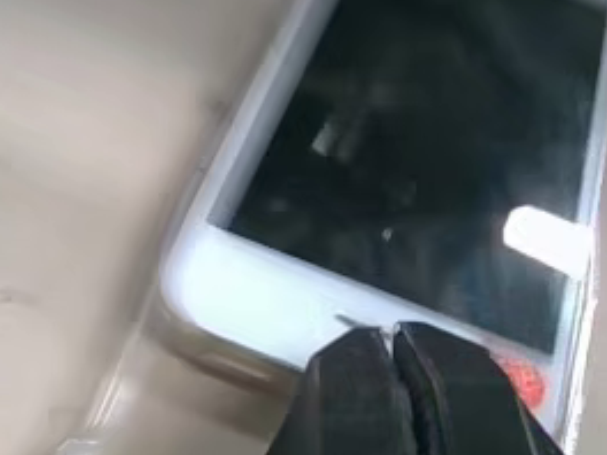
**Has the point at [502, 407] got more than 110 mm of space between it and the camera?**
Nope.

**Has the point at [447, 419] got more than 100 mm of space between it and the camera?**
Nope.

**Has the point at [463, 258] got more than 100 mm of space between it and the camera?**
Yep.

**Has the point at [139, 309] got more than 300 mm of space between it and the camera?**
Nope.

